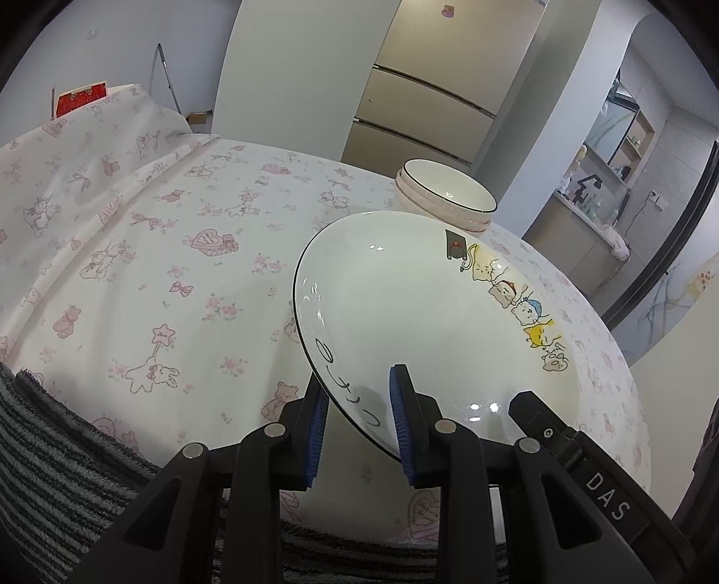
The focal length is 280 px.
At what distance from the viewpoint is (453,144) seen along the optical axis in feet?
3.213

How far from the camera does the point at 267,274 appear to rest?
227 mm

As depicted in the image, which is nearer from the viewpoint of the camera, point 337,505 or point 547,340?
point 337,505

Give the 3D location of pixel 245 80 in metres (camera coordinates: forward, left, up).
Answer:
(1.200, 0.672, 1.262)

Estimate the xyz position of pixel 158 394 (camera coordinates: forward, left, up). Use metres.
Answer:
(0.128, 0.122, -0.060)

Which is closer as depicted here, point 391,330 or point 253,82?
point 391,330

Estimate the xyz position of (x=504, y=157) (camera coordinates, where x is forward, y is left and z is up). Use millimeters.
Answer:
(1208, -763, 721)

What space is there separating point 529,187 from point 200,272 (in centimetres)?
139.9

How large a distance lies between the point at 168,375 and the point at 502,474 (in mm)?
179

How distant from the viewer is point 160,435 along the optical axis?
11.2cm

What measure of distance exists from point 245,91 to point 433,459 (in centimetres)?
186.1

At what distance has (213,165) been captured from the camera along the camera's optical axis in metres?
0.339

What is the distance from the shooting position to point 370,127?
3.182ft

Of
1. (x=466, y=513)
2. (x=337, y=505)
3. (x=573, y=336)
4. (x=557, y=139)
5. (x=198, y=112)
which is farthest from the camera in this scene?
(x=198, y=112)

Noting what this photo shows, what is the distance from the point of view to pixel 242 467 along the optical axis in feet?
0.184

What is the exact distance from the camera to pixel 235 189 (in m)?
0.308

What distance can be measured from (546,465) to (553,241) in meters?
1.619

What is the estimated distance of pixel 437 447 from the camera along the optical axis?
0.069 meters

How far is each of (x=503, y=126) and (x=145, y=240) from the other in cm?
173.1

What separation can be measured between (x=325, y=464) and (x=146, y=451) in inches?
4.18

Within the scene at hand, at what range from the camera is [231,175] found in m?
0.330

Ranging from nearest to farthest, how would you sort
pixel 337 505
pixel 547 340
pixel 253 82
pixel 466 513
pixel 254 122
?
pixel 466 513, pixel 337 505, pixel 547 340, pixel 253 82, pixel 254 122

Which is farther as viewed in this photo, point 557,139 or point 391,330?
point 557,139
